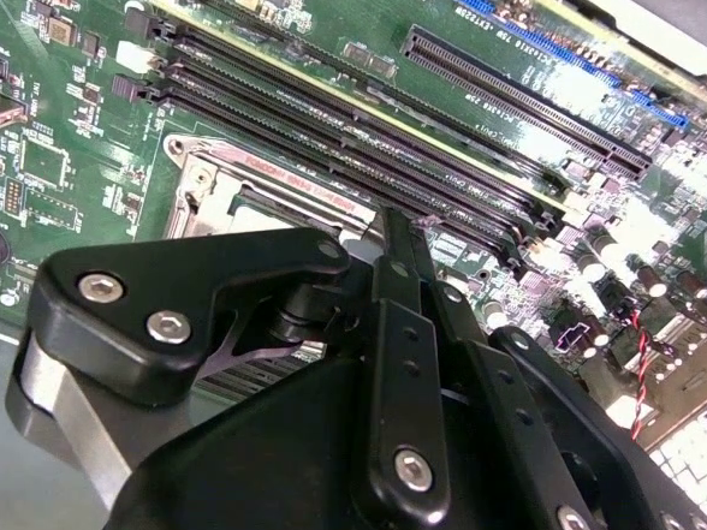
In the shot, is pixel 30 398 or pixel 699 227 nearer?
pixel 30 398

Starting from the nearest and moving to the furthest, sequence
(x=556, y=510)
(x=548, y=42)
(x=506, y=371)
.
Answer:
(x=556, y=510) < (x=506, y=371) < (x=548, y=42)

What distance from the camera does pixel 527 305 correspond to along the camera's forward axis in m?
0.196

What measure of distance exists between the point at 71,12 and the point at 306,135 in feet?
0.273

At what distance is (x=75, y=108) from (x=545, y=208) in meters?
0.167

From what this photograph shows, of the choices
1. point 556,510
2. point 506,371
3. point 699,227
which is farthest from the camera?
point 699,227

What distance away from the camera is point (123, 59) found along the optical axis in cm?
14.0

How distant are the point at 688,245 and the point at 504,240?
70 mm

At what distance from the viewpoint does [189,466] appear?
2.26 inches

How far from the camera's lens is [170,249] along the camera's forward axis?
87 mm

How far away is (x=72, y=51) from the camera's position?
15.8cm

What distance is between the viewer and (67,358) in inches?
2.76

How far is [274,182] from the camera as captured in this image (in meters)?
0.174

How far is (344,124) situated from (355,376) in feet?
0.337

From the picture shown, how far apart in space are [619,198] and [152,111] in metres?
0.170

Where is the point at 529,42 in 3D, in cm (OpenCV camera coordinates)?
(5.5, -6.9, 14.6)

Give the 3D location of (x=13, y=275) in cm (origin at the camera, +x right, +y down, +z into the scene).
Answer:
(-14.8, 0.5, 20.7)

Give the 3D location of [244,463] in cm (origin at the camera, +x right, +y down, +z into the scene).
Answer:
(-1.4, 2.5, 6.1)

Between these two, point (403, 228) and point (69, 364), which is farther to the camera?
point (403, 228)

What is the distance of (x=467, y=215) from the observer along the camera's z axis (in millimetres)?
176

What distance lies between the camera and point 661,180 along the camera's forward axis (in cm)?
16.6

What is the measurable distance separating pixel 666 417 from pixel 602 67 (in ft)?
0.436

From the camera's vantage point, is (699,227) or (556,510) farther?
(699,227)
